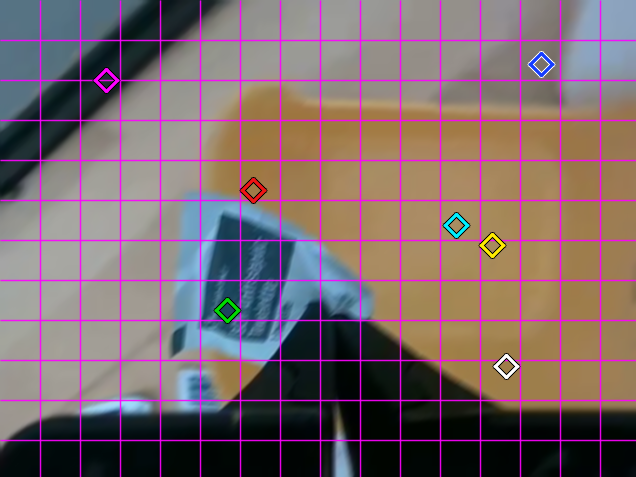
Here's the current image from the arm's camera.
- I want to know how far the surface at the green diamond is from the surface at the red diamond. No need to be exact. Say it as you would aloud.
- twelve centimetres
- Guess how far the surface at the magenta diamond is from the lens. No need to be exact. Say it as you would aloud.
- twenty-two centimetres
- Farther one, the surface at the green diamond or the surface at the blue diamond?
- the surface at the blue diamond
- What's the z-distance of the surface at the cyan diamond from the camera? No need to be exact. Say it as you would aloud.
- twenty-five centimetres
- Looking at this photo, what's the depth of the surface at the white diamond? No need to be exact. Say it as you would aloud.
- twenty-four centimetres
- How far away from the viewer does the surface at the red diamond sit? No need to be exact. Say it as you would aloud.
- twenty-three centimetres
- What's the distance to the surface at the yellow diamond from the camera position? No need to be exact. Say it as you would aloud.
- twenty-five centimetres
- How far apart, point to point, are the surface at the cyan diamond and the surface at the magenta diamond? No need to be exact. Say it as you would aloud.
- twenty-one centimetres
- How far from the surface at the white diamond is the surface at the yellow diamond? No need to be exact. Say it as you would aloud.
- seven centimetres
